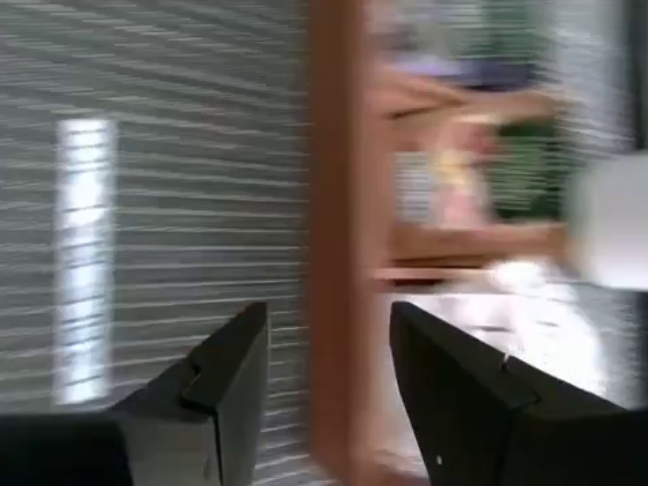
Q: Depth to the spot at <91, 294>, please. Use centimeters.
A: 16 centimeters
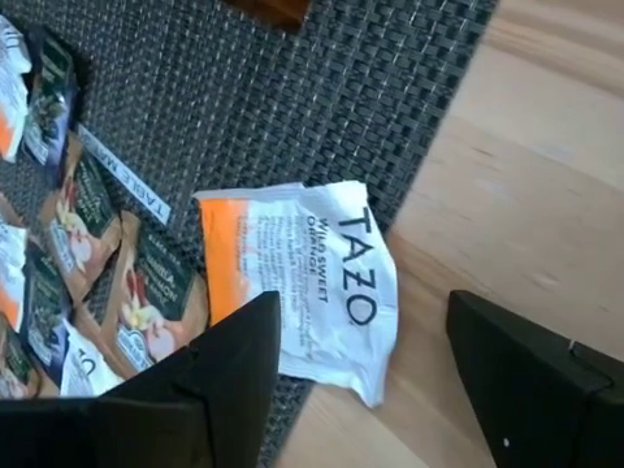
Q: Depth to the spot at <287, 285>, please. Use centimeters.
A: 13 centimeters
